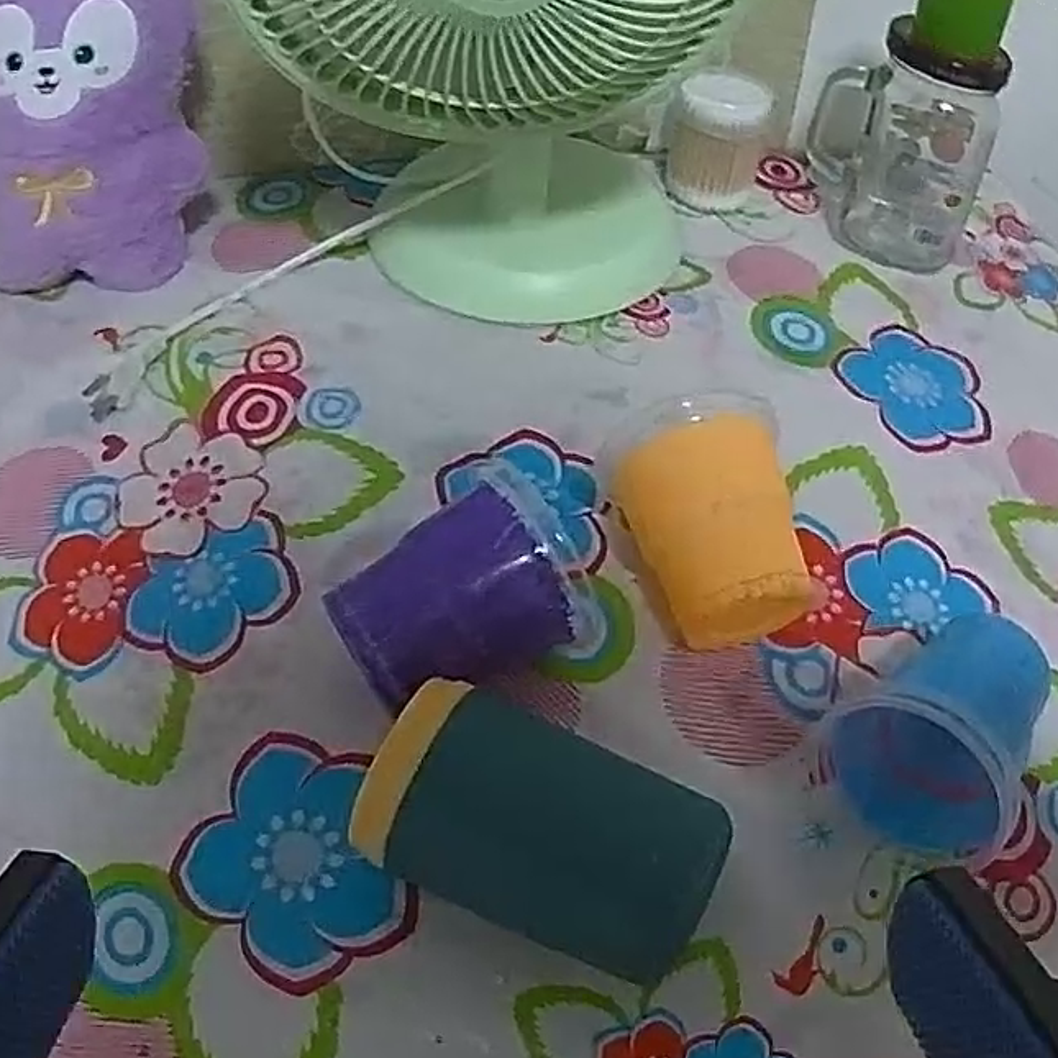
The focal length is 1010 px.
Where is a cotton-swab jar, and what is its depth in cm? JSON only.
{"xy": [720, 140], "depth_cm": 53.9}
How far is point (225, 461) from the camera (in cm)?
44.8
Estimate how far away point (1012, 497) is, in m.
0.45
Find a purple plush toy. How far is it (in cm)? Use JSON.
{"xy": [86, 91], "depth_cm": 44.2}
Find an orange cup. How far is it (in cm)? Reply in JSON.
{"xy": [717, 525], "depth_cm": 36.1}
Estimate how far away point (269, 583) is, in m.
0.41
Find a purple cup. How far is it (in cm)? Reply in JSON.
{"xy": [455, 591], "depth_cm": 33.9}
